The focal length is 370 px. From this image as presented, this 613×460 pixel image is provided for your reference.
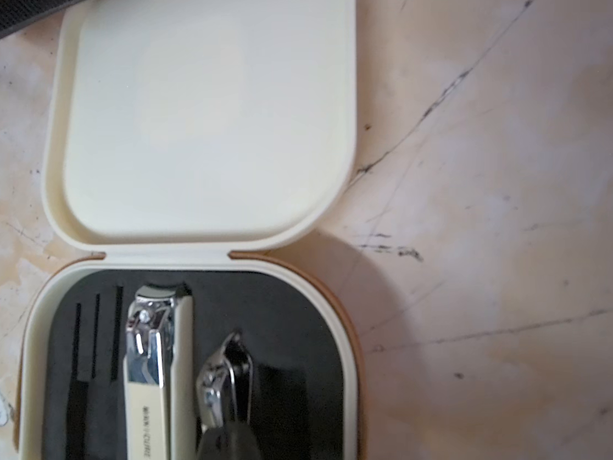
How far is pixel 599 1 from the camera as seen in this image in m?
0.111

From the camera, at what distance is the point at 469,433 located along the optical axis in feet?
0.331

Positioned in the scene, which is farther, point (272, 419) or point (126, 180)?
point (126, 180)

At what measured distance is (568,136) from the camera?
108mm

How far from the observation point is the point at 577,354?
101 millimetres

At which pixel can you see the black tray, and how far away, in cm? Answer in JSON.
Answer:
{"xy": [287, 319], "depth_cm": 9.9}

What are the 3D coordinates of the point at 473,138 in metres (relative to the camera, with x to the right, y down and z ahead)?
(0.041, -0.022, 0.110)

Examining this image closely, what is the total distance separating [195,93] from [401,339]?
0.094 m

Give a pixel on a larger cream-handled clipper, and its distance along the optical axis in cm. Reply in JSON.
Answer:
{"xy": [154, 397], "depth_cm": 9.2}

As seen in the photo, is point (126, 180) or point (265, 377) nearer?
point (265, 377)

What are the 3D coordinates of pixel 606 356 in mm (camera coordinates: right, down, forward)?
(65, 27, 100)

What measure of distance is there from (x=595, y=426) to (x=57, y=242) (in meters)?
0.164

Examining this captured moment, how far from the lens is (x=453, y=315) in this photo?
0.344 ft

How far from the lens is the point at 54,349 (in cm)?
10.9

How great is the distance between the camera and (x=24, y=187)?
130 mm

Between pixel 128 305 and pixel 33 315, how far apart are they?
1.51 inches

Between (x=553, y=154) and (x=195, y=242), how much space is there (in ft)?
0.313

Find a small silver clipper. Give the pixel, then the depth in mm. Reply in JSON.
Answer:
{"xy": [221, 380], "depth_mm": 93}

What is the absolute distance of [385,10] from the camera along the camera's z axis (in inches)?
4.62
